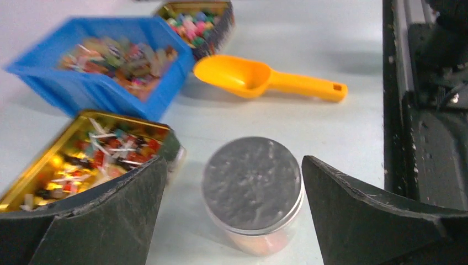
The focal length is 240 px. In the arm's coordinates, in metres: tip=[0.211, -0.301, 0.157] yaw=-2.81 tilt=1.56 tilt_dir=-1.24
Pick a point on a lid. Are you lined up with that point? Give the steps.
Lid: pixel (252, 180)
Spot straight below the gripper: (243, 193)
Offset right in the picture ≈ 0.008 m
Offset up in the picture ≈ 0.010 m
Picture right, in the arm's axes = (cos(yaw), sin(yaw)) = (cos(-2.81), sin(-2.81)) = (-0.946, -0.326)
Picture up, in the arm's axes = (-sin(yaw), cos(yaw)) = (0.326, -0.946)
Move = offset right × picture right + offset up × picture up = 0.008 × (-0.946, -0.326) + 0.010 × (0.326, -0.946) = (-0.004, -0.012) m
Goal = tip + move = (0.211, -0.301) + (-0.004, -0.012) = (0.207, -0.313) m
Distance to move = √((-0.004)² + (-0.012)²) = 0.013 m
Lined up (within 0.02 m)? 0.013 < 0.02, so yes
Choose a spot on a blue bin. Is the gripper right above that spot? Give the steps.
Blue bin: pixel (75, 91)
Spot straight below the gripper: (243, 193)
Offset right in the picture ≈ -0.249 m
Offset up in the picture ≈ 0.187 m
Picture right, in the arm's axes = (cos(yaw), sin(yaw)) = (cos(-2.81), sin(-2.81)) = (-0.946, -0.326)
Picture up, in the arm's axes = (-sin(yaw), cos(yaw)) = (0.326, -0.946)
Move = offset right × picture right + offset up × picture up = -0.249 × (-0.946, -0.326) + 0.187 × (0.326, -0.946) = (0.297, -0.096) m
Goal = tip + move = (0.211, -0.301) + (0.297, -0.096) = (0.508, -0.397) m
Distance to move = √(0.297² + (-0.096)²) = 0.312 m
Lined up (within 0.02 m)? 0.312 ≥ 0.02, so no
